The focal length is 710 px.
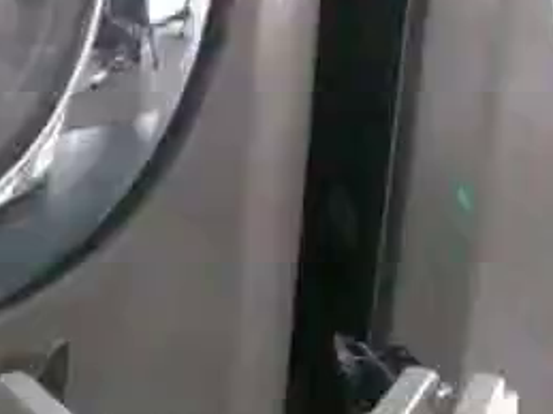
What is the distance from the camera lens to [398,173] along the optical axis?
21.11 inches

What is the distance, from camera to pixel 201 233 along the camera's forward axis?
52.5cm

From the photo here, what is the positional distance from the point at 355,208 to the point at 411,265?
0.06m

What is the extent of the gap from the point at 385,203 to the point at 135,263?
0.628 ft

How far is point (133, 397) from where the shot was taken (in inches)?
21.53

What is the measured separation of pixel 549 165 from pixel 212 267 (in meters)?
0.25

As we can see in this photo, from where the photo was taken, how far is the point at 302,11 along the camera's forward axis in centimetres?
49.5

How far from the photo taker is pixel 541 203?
0.52 meters

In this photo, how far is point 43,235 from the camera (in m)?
0.48

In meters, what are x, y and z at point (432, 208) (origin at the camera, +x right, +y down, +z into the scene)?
(0.109, 0.001, 0.529)

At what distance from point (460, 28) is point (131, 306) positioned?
0.30 metres

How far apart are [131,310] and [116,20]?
0.22m

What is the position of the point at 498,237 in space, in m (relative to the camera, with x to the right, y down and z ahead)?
(0.153, 0.021, 0.522)

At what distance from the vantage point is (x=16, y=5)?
17.91 inches

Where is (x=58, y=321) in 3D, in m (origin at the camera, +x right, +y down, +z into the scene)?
(-0.164, 0.086, 0.517)

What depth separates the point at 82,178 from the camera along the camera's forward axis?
0.47 m

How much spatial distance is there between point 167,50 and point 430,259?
24.4 centimetres

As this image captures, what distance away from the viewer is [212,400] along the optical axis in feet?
1.87
